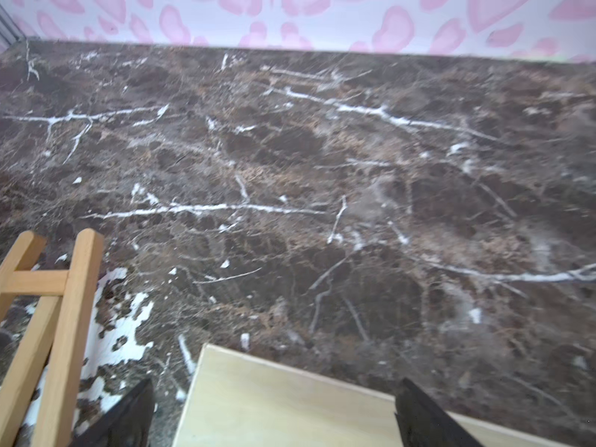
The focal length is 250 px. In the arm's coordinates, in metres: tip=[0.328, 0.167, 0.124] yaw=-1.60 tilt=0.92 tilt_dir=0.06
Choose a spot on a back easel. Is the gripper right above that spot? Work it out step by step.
Back easel: at (15, 283)
Spot straight below the gripper: (295, 362)
Offset right in the image: about -0.250 m
Offset up in the image: about 0.056 m
Image right, in the arm's axes = (cos(yaw), sin(yaw)) = (cos(-1.60), sin(-1.60)) = (-0.029, -1.000)
Image up, in the arm's axes = (-sin(yaw), cos(yaw)) = (1.000, -0.029)
Move = offset right * image right + offset up * image up = -0.250 * (-0.029, -1.000) + 0.056 * (1.000, -0.029) = (0.063, 0.248) m
Target = tip + move = (0.328, 0.167) + (0.063, 0.248) = (0.391, 0.415) m
Length of the move = sqrt(0.063^2 + 0.248^2) = 0.256 m
Lined up (within 0.02 m)? 0.256 >= 0.02, so no
